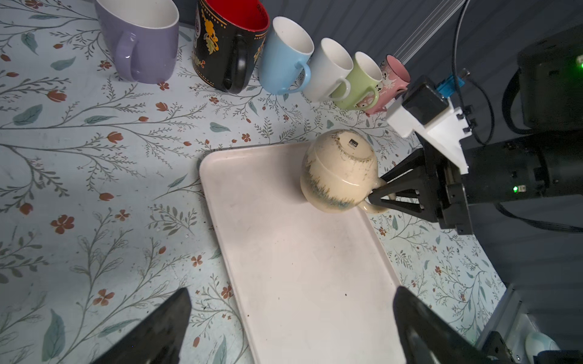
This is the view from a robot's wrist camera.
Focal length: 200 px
<question>Sharing only one half of the picture, right or left, which half would mostly leave out the purple mug near (138, 56)?
A. left
B. right</question>
<answer>B</answer>
<question>To swap the purple mug near (138, 56) and the beige speckled mug near (339, 178), which way should someone at the camera slide the purple mug near (138, 56), left or right?
A. left
B. right</question>
<answer>B</answer>
<question>Would a stick that only spans the distance from the camera to the beige speckled mug near (339, 178) be long enough to touch the white mug near (331, 63) from the camera?
A. yes
B. no</question>
<answer>B</answer>
